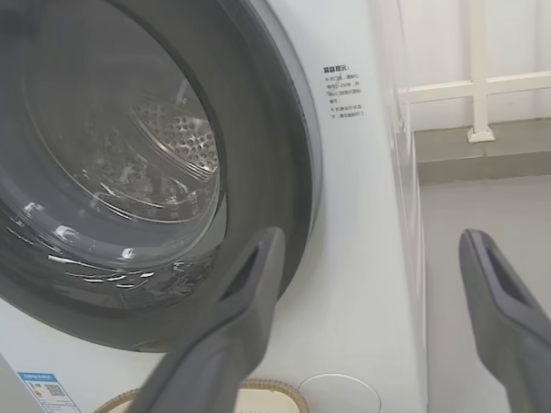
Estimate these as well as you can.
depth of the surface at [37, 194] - 58.6 centimetres
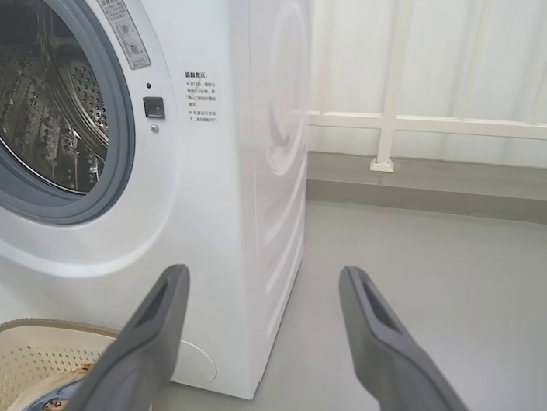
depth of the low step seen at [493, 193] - 115.5 centimetres
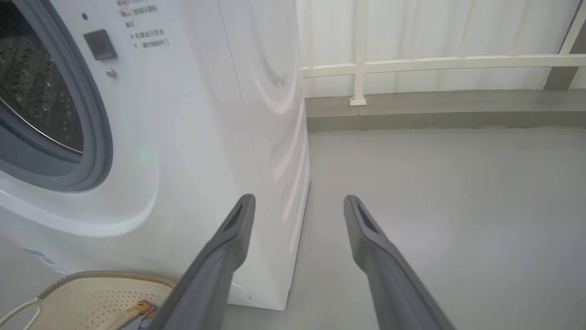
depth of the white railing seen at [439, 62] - 90.8 centimetres
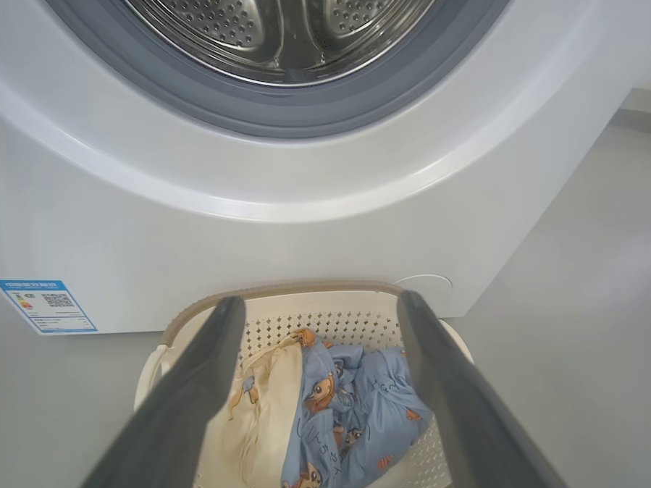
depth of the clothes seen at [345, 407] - 40.3 centimetres
